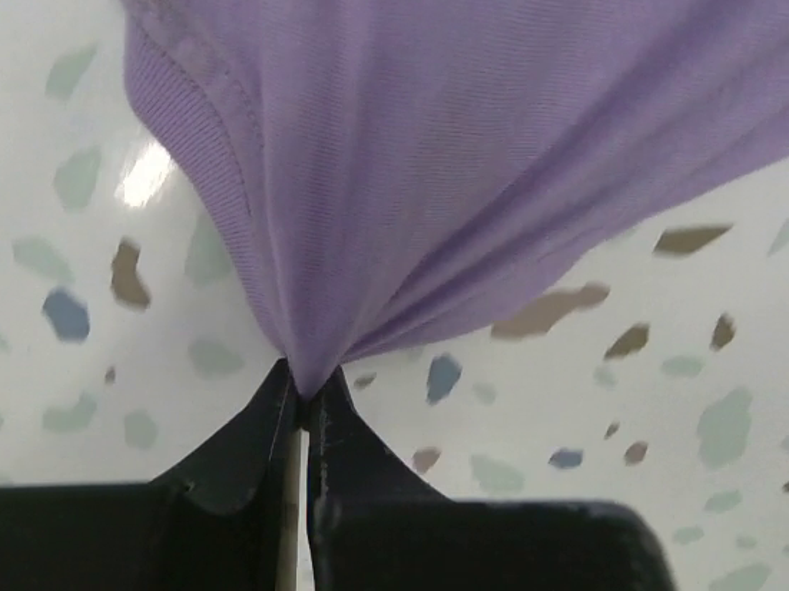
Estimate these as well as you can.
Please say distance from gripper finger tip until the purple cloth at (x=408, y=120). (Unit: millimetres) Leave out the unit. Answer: 68
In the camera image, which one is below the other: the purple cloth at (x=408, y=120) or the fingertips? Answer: the fingertips
